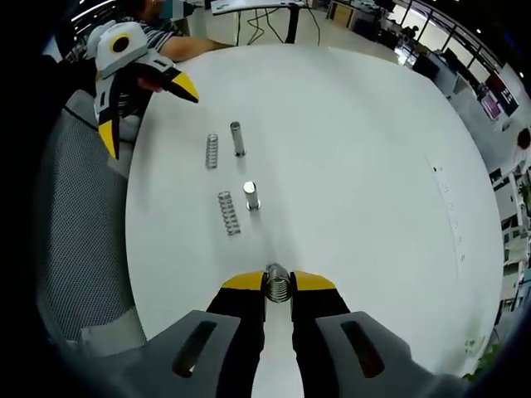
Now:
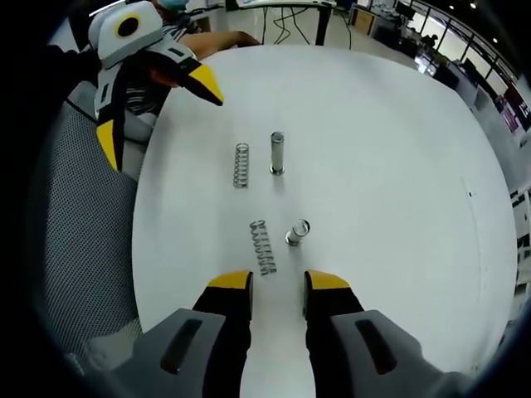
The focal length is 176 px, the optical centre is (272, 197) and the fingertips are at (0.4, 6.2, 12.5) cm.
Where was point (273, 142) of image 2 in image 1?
[232, 129]
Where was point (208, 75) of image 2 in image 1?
[186, 79]
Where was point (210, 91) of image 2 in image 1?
[188, 92]
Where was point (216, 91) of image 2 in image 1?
[193, 92]
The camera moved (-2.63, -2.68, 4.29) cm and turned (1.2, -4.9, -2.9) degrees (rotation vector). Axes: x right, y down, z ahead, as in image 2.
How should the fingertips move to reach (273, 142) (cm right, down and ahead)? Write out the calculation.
In image 1: (232, 129)
Lens distortion: too large to triangulate
Depth by eye ≈ 14.6 cm
Right of the camera = (x - centre x) * depth / focal length = (273 - 272) * 14.6 / 176 = 0.1 cm
Down from the camera = (y - centre y) * depth / focal length = (142 - 197) * 14.6 / 176 = -4.6 cm
Offset = (right, down, depth) - fingertips = (0.1, -4.6, 14.6) - (0.4, 6.2, 12.5) = (-0.3, -10.8, 2.1) cm
Between the fingers? no
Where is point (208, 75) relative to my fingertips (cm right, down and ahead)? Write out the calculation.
In image 1: (186, 79)
Lens distortion: too large to triangulate
Depth by eye ≈ 13.1 cm
Right of the camera ≈ -6.1 cm
Down from the camera ≈ -11.6 cm
Offset = (right, down, depth) - fingertips = (-6.1, -11.6, 13.1) - (0.4, 6.2, 12.5) = (-6.5, -17.8, 0.6) cm
Between the fingers? no
